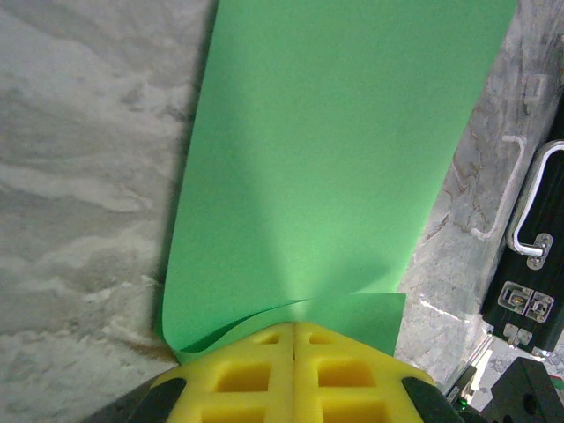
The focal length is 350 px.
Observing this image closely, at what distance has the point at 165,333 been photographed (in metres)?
0.063

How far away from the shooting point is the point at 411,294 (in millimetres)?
166

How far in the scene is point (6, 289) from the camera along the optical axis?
42 mm

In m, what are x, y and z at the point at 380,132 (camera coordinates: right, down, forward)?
(0.025, -0.021, 0.093)

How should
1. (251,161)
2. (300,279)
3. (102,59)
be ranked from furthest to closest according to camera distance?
(300,279), (251,161), (102,59)

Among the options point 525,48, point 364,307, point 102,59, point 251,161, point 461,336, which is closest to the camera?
point 102,59

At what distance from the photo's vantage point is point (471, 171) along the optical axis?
173 millimetres

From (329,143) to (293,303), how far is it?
41mm

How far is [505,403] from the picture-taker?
0.128m

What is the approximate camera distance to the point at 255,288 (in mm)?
77

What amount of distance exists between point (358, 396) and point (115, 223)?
48mm

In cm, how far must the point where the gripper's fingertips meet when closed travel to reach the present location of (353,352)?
2.5

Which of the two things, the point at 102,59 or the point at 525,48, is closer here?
the point at 102,59

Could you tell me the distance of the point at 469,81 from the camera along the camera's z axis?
0.126 metres

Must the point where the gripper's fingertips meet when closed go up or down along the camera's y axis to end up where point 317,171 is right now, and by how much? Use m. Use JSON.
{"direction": "up", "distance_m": 0.044}

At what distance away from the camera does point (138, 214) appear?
5.2 centimetres

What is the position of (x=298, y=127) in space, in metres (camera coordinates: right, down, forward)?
(0.002, -0.017, 0.071)

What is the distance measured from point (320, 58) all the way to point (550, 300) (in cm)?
36.4

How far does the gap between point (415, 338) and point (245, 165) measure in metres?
0.178

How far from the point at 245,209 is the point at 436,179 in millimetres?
92

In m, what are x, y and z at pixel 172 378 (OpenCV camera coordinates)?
(-0.021, 0.031, 0.063)

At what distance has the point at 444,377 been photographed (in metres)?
0.331

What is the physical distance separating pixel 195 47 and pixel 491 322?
402 millimetres

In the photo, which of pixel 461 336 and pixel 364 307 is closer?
pixel 364 307

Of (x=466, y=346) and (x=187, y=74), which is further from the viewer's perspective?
(x=466, y=346)

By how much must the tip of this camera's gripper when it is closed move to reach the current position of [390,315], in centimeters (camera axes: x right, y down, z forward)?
(3.9, 0.5, 3.9)

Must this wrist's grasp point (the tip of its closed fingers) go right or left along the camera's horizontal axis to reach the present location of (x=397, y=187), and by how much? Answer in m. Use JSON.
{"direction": "right", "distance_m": 0.034}
